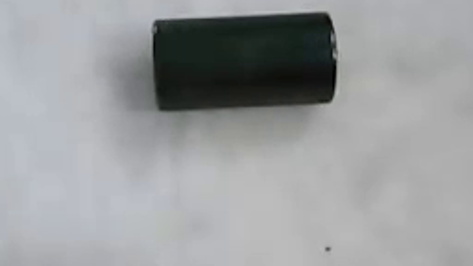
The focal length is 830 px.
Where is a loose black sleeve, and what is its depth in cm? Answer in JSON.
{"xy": [246, 61], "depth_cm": 15.2}
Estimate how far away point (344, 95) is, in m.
0.17
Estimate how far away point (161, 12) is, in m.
0.17
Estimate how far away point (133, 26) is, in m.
0.17
